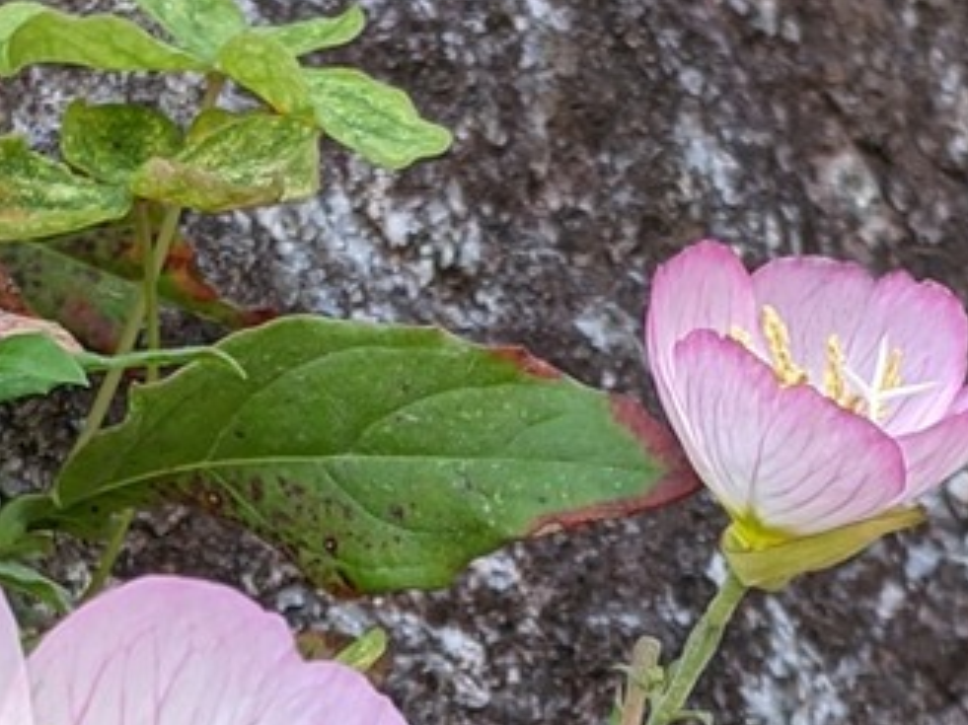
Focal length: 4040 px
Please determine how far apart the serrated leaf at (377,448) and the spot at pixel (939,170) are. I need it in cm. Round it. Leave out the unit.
12

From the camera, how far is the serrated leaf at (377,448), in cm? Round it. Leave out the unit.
36

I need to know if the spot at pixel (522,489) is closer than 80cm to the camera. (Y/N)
Y

